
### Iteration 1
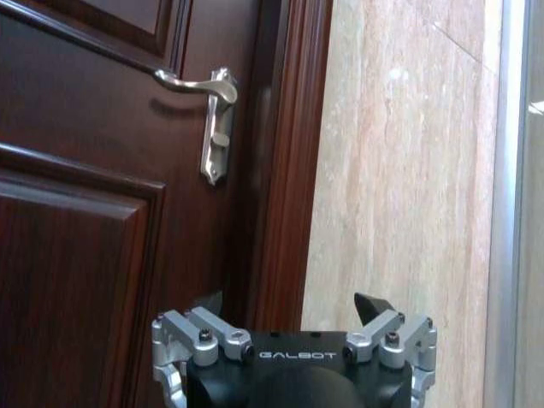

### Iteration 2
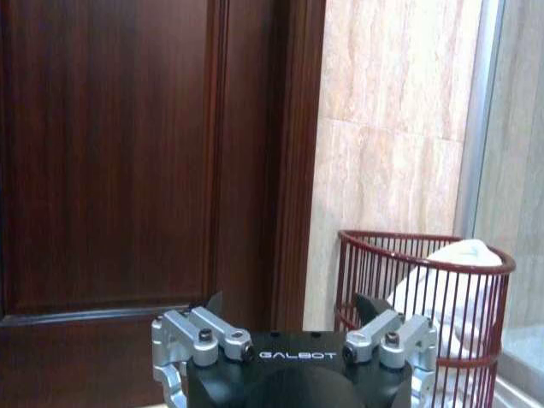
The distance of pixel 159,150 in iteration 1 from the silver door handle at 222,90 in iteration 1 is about 0.116 m.
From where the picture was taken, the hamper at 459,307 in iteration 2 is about 0.522 m away.
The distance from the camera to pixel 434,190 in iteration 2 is 0.755 m.
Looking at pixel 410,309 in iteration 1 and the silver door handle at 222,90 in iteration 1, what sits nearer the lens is the silver door handle at 222,90 in iteration 1.
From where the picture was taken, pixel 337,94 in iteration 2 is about 0.637 m away.
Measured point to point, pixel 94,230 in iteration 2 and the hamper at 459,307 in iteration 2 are 0.762 m apart.
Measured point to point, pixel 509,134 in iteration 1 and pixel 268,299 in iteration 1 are 0.635 m apart.
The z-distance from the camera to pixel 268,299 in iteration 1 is 0.360 m.
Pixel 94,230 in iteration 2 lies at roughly 0.607 m from the camera.
